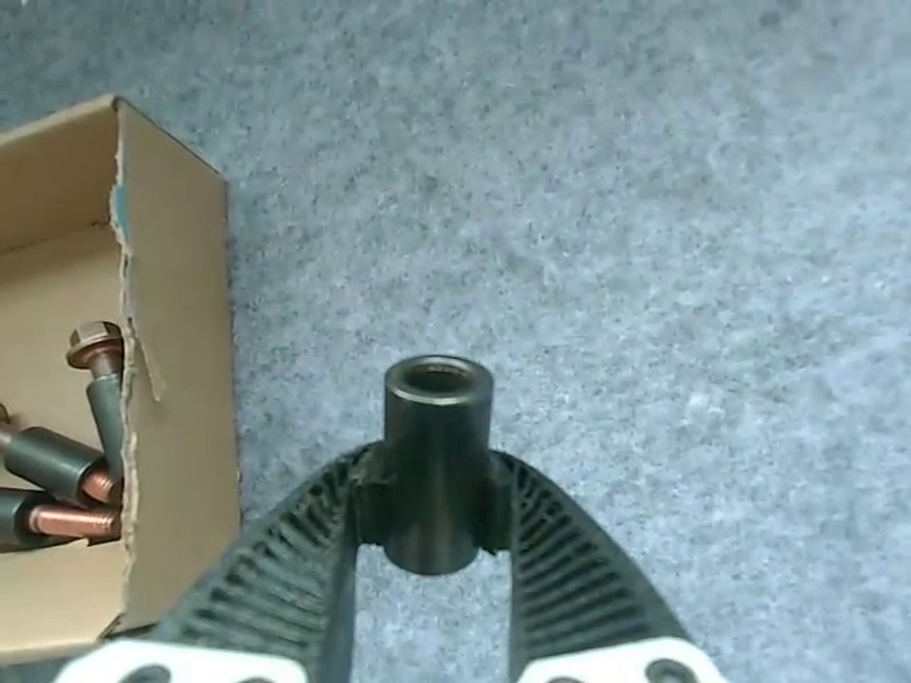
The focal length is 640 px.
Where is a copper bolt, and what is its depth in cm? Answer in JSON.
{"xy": [96, 342], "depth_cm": 21.1}
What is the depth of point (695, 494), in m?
0.167
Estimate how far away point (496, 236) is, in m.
0.201
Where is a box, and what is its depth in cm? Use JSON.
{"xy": [128, 188], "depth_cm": 18.5}
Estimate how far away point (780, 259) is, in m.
0.175
